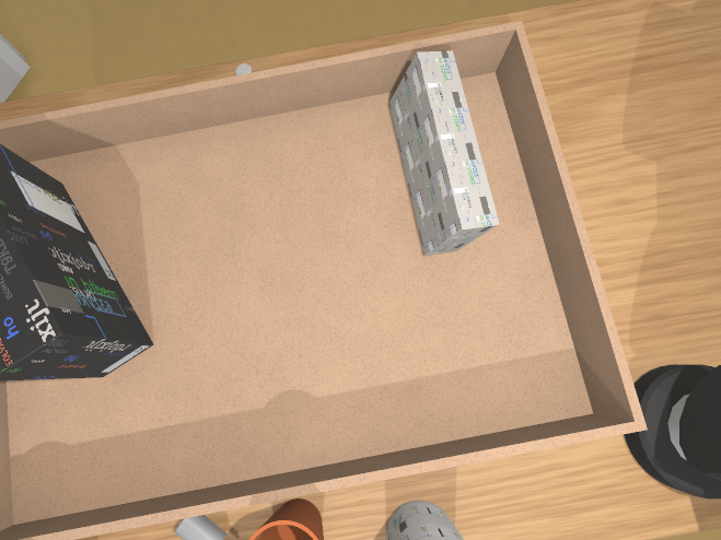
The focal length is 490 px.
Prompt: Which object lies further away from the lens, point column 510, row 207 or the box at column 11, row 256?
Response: point column 510, row 207

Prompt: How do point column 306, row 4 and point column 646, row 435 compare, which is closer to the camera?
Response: point column 646, row 435

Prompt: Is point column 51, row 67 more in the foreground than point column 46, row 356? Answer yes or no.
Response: no

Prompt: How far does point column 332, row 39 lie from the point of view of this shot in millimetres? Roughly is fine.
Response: around 1554 mm

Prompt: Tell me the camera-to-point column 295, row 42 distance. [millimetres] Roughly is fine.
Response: around 1551 mm

